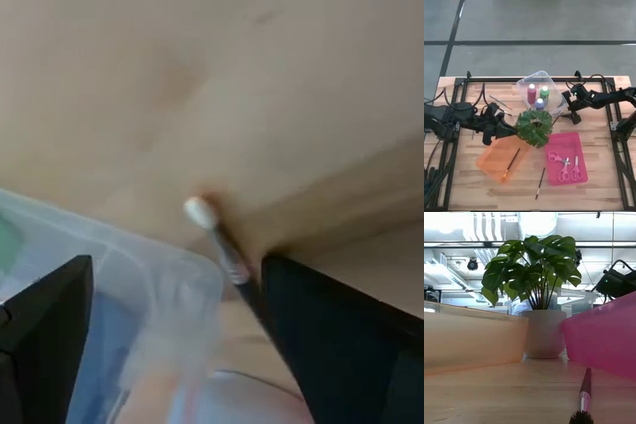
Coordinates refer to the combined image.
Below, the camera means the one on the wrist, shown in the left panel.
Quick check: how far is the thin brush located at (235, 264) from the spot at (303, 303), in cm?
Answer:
3.0 cm.
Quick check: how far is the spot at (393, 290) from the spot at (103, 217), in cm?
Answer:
8.7 cm.
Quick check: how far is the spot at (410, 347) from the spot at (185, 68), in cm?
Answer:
5.9 cm.
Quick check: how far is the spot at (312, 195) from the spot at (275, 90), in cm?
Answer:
2.7 cm.
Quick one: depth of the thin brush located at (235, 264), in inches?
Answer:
4.6 in.
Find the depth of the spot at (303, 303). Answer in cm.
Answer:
9.1 cm.
